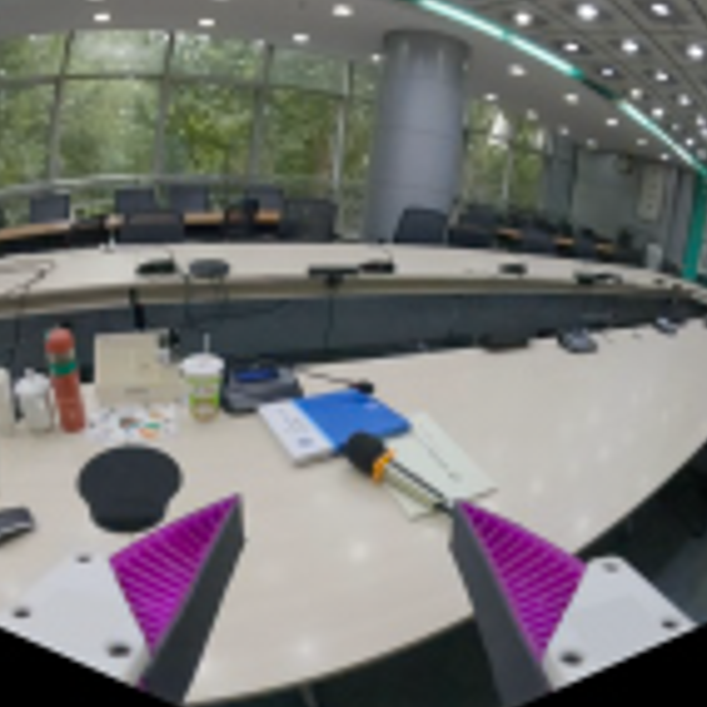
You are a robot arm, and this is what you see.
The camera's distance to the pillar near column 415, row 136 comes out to 4.15m.
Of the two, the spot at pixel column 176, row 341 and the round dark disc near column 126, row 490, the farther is the spot at pixel column 176, row 341.
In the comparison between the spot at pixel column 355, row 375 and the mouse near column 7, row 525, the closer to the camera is the mouse near column 7, row 525.
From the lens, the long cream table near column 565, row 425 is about 1.10m away.
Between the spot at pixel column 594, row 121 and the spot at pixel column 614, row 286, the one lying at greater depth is the spot at pixel column 594, row 121.
